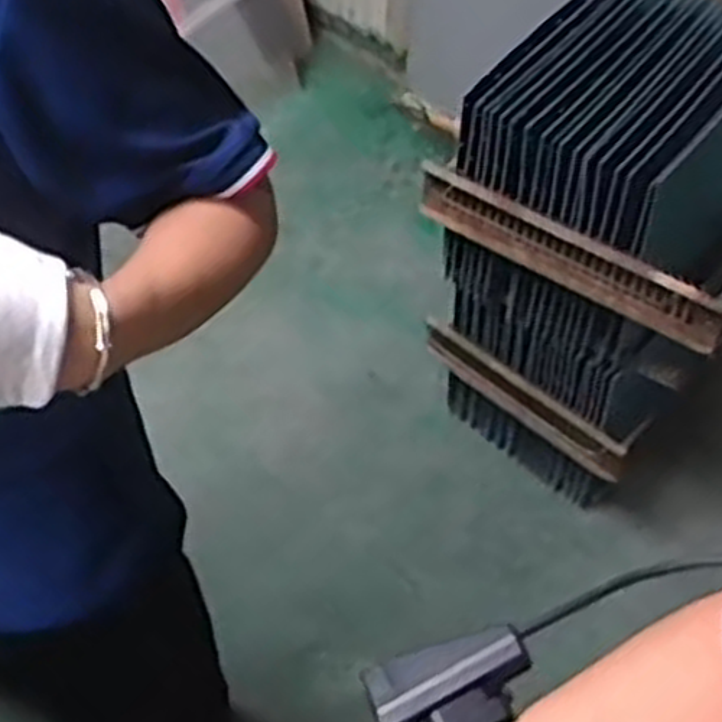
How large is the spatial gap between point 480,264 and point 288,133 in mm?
816

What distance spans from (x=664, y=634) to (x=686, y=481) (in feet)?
4.255

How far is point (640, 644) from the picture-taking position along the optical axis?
452 mm

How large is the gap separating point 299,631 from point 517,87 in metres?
0.790

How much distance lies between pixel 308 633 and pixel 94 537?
678mm

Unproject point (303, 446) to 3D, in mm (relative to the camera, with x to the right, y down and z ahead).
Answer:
(-91, 135, 1686)

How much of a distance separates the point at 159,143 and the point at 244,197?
0.063 meters

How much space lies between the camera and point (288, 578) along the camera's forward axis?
1526 millimetres

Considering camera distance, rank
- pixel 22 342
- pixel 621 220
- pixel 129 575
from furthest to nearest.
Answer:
pixel 621 220, pixel 129 575, pixel 22 342

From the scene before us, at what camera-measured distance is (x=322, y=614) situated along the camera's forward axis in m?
1.510

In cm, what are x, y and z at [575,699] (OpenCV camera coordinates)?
(8.7, 13.7, 43.7)

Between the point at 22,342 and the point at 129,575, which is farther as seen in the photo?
the point at 129,575

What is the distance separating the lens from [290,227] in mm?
2021

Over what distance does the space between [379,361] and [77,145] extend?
124.4 cm

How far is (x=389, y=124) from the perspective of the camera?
221.0 cm

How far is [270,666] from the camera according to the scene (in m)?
1.461

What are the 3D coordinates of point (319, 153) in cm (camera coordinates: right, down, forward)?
(-8.2, -41.5, 210.1)

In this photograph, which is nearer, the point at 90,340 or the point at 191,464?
the point at 90,340

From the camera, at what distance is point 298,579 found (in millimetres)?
1528

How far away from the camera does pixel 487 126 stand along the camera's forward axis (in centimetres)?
124.2

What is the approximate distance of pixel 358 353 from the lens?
5.845ft

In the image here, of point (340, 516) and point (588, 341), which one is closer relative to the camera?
point (588, 341)

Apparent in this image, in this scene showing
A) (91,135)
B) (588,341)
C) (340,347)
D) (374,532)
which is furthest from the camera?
(340,347)
